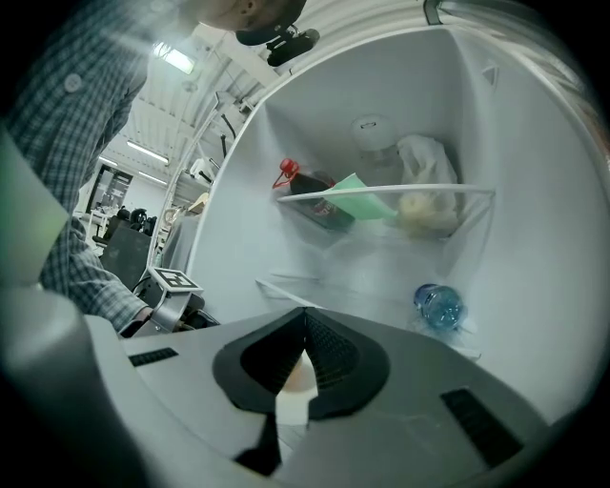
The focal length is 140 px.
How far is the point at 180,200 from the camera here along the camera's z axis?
1269 mm

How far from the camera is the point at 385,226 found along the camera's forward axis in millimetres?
430

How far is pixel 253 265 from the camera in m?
0.309

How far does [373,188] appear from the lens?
0.202m

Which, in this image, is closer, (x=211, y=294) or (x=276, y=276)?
(x=211, y=294)

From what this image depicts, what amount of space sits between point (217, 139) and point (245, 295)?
4.256ft

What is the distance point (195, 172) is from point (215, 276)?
104.1cm

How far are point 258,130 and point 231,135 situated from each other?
109.3cm

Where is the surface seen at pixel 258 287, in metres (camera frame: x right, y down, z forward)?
(-0.115, 0.109, 0.325)

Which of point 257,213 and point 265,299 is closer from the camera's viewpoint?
point 257,213

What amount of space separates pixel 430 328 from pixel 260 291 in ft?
1.165

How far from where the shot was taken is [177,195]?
3.790 feet

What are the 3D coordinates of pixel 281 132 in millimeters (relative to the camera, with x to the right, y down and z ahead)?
(-65, -280, 317)

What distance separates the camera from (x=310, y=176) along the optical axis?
0.961 feet

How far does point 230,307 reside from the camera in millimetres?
270

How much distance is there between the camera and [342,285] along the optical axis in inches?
18.54

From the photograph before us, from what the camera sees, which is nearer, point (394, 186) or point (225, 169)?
point (394, 186)

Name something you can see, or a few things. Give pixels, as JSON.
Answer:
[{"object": "egg", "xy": [298, 375]}]
